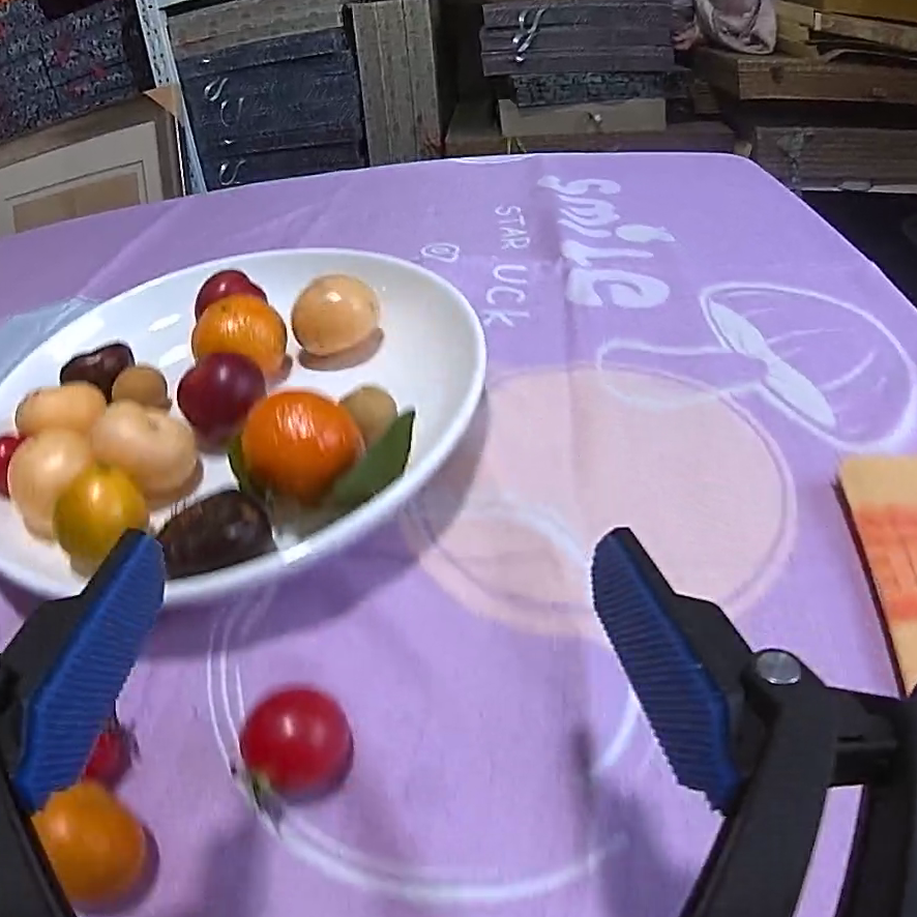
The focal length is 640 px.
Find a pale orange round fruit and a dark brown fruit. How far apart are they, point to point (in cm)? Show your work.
Pale orange round fruit: pixel (335, 314), depth ≈ 31.0 cm
Dark brown fruit: pixel (97, 364), depth ≈ 30.6 cm
Offset in the image plane ≈ 12.6 cm
Depth offset = 31.0 - 30.6 = 0.4 cm
Distance = sqrt(offset in the image plane^2 + depth offset^2) = sqrt(12.6^2 + 0.4^2) = 12.6 cm
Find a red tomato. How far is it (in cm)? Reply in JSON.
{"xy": [296, 740], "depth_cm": 14.9}
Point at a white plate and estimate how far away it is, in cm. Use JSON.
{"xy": [455, 325], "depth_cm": 29.5}
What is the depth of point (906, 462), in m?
0.197
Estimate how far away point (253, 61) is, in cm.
125.1
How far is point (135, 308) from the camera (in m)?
0.375
